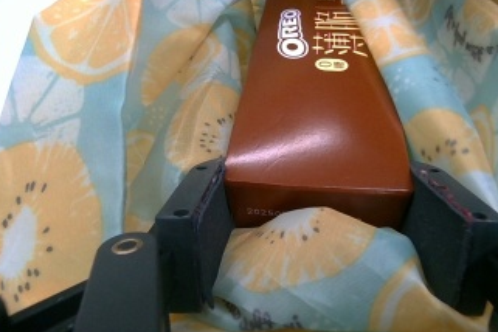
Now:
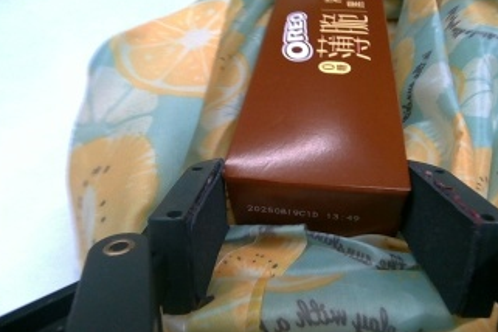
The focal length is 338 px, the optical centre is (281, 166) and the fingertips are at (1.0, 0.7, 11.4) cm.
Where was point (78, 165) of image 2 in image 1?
out of view
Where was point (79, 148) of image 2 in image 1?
[1, 152]
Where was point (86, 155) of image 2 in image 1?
[7, 161]
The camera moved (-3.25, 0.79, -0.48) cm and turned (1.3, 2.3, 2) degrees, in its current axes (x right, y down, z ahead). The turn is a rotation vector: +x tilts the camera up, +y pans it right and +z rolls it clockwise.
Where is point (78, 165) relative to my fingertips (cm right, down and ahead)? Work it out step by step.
In image 1: out of view, so can't triangulate
Depth by eye ~ 12.0 cm
Right of the camera = (x - centre x) * depth / focal length = (78 - 281) * 12.0 / 338 = -7.2 cm
Down from the camera = (y - centre y) * depth / focal length = (165 - 166) * 12.0 / 338 = 0.0 cm
From the fingertips = (right, down, depth) - fingertips = (-7.2, 0.0, 12.0) - (1.0, 0.7, 11.4) = (-8.2, -0.7, 0.6) cm
Would the fingertips close on that exact spot? no
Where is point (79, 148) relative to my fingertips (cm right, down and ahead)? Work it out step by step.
In image 1: (1, 152)
Lens distortion: small
Without the rotation = (1, 152) rotated by (-1.3, -2.3, -2) degrees = (-23, 170)
Parallax in x = -23 - 79 = -102 px
Pixels from centre = -23 - 281 = -304 px
Depth = (focal length * move right - pixels from centre * move ahead) / parallax = (338 * (-3.25) - (-304) * (-0.48)) / (-102) = (-1098.5 - 145.92) / (-102) = -1244.42 / (-102) = 12.2 cm
Right of the camera = (x - centre x) * depth / focal length = (79 - 281) * 12.2 / 338 = -7.3 cm
Down from the camera = (y - centre y) * depth / focal length = (148 - 166) * 12.2 / 338 = -0.6 cm
From the fingertips = (right, down, depth) - fingertips = (-7.3, -0.6, 12.2) - (1.0, 0.7, 11.4) = (-8.3, -1.3, 0.8) cm
Would the fingertips close on that exact spot? no
